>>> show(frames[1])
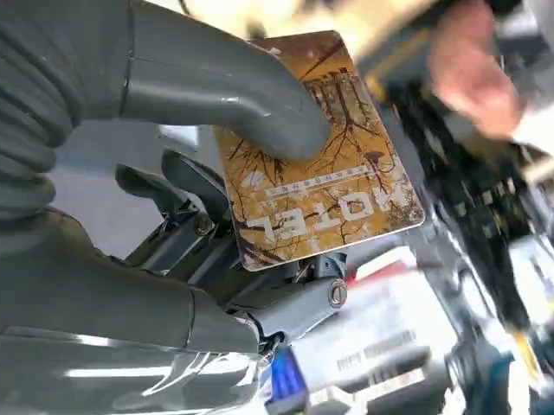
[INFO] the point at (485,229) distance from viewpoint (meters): 1.81
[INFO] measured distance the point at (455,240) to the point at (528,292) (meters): 0.41
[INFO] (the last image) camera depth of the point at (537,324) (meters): 1.55
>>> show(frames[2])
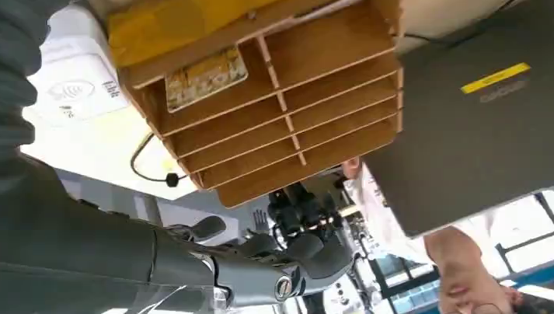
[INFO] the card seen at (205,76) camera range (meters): 0.22
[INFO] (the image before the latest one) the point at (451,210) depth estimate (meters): 1.88
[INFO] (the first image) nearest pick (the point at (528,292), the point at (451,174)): point at (528,292)
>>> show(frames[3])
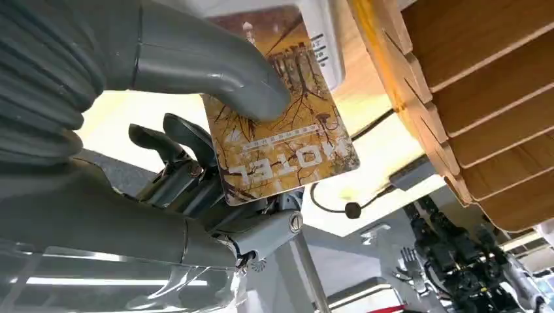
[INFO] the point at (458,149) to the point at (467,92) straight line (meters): 0.03
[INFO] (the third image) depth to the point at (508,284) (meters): 1.71
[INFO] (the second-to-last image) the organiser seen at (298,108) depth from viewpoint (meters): 0.29
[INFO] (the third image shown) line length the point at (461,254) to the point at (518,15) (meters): 2.14
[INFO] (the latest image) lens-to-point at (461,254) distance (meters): 1.82
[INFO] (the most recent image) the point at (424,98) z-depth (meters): 0.13
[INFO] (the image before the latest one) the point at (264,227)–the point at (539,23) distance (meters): 1.95
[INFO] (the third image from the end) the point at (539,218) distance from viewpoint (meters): 1.82
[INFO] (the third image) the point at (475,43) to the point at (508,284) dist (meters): 2.23
